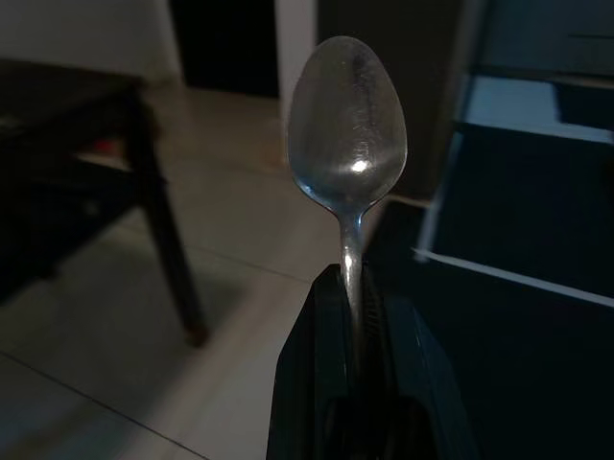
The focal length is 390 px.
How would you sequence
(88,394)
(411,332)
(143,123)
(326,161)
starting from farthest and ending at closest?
(88,394), (143,123), (326,161), (411,332)

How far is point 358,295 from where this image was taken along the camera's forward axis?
8.6 cm

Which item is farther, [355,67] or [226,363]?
[226,363]

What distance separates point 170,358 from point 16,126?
2.089 feet

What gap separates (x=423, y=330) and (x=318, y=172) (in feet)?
0.201

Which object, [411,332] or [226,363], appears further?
[226,363]

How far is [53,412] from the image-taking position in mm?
839

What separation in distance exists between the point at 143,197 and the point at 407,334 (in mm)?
718

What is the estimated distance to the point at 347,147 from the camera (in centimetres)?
12.1

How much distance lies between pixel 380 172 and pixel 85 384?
0.994 meters

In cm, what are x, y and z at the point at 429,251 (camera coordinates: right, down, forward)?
(37.8, 8.3, 121.8)

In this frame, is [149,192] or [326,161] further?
[149,192]

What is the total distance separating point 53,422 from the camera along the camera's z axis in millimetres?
827

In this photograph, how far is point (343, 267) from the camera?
0.325ft

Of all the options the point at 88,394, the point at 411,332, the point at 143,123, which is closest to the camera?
the point at 411,332

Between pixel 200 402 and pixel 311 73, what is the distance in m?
0.876

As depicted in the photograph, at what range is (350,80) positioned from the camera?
0.409 feet

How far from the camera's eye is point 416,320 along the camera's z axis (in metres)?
0.080

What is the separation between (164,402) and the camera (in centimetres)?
85.0

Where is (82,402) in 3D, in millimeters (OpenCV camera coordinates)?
(-495, 388, 854)

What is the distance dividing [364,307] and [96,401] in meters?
0.979

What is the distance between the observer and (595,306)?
1.044 metres

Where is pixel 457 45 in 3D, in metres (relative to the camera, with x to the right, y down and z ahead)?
(0.409, -0.493, 1.070)
